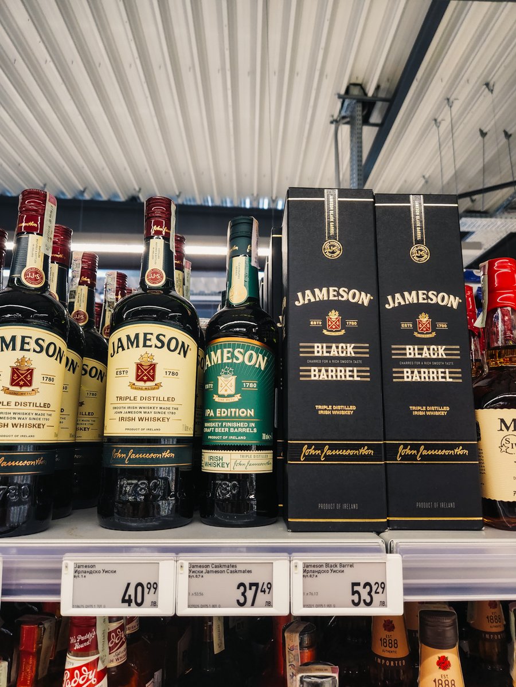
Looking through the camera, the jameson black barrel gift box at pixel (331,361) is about 60.7 cm away.
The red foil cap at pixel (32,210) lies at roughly 63.9 cm from the camera.
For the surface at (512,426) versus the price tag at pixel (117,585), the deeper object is the surface at (512,426).
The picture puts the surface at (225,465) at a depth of 61.4 cm.
